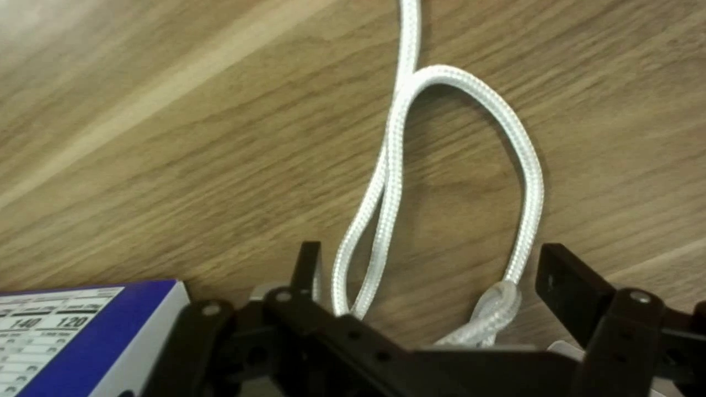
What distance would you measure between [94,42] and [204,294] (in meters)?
0.111

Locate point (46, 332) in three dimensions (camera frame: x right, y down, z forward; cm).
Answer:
(-11.5, 4.9, 15.1)

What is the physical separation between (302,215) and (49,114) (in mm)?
105

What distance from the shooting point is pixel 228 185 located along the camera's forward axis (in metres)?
0.166

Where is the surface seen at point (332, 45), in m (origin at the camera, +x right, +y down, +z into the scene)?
(-0.008, -0.055, 0.144)

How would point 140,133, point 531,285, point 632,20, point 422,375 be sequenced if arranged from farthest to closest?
point 531,285
point 140,133
point 632,20
point 422,375

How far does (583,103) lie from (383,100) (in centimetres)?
7.4

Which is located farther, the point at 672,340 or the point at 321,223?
the point at 321,223

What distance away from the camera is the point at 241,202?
169 mm

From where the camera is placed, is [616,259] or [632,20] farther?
[616,259]

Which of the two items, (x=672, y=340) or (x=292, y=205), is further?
(x=292, y=205)

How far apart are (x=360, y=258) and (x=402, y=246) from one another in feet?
0.063

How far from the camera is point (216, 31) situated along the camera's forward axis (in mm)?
144

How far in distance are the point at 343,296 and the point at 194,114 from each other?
0.317 feet

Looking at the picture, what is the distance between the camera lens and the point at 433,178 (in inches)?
6.38

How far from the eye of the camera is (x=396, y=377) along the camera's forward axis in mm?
77

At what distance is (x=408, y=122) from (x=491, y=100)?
31mm

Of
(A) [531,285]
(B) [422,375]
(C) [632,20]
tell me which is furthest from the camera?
(A) [531,285]

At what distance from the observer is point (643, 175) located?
0.159 meters

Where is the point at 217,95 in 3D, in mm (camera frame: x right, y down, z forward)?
(-52, -40, 152)

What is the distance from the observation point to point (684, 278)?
177 millimetres

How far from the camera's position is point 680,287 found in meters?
0.179

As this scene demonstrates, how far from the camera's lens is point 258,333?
4.34 inches
